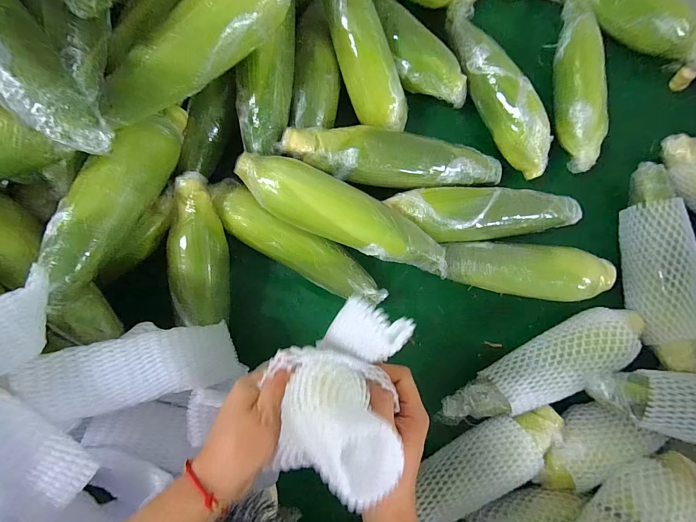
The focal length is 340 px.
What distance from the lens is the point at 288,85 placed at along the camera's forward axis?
14.90 inches

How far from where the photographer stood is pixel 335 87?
0.408m

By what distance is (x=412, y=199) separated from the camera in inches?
15.57

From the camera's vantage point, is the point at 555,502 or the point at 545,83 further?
the point at 545,83

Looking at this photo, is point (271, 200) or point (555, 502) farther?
point (555, 502)

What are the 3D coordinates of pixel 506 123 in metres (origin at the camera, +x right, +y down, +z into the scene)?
(0.199, -0.174, 0.428)

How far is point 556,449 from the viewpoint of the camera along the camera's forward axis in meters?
0.403

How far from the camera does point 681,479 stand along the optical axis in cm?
35.7

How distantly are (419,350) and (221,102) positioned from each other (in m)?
0.392

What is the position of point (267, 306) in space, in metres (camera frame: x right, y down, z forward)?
(-0.103, 0.059, 0.436)

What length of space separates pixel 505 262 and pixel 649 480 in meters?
0.272

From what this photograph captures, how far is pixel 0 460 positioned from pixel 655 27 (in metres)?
0.800

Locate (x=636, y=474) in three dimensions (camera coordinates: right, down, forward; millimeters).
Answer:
(315, 233, 371)

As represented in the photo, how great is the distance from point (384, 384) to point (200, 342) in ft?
0.615

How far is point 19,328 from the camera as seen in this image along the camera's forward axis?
248 millimetres

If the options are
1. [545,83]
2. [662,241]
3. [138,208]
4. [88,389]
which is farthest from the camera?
[545,83]

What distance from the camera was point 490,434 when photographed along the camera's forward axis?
0.401 metres

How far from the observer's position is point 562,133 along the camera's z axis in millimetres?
442

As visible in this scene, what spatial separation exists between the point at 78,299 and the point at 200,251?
0.113m

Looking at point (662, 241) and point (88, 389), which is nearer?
point (88, 389)

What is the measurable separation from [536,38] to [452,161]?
9.44 inches

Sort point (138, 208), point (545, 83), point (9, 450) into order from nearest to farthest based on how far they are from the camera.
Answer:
1. point (9, 450)
2. point (138, 208)
3. point (545, 83)

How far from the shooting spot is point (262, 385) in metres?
0.280
